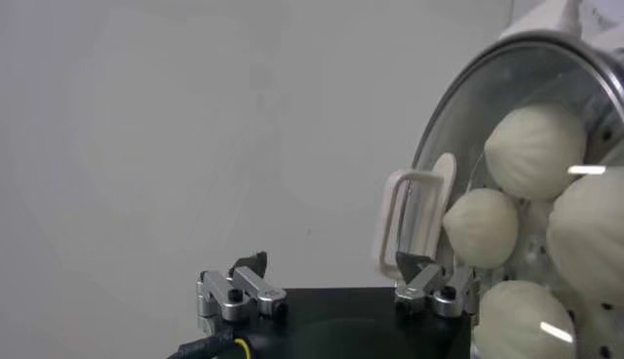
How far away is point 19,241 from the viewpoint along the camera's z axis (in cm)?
55.1

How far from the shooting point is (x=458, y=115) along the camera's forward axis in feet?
1.073

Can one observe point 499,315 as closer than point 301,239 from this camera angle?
Yes

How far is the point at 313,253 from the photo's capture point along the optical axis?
23.60 inches

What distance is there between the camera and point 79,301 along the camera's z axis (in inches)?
22.33

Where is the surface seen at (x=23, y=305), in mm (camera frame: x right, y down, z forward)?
(-511, 216, 557)

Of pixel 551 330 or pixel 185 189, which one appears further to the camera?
pixel 185 189

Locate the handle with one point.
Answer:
[414, 217]

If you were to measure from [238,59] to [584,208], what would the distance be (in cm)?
55.1

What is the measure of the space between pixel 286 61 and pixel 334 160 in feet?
0.663

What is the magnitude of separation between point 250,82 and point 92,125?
0.286 meters

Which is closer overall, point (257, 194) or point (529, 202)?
point (529, 202)

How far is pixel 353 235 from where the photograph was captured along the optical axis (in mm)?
602

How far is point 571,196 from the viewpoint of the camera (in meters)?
0.182

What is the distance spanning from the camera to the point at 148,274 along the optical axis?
577mm

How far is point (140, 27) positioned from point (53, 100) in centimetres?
19.6

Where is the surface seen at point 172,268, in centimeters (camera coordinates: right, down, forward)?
(-26.1, 15.7, 58.1)

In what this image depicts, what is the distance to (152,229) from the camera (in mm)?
575
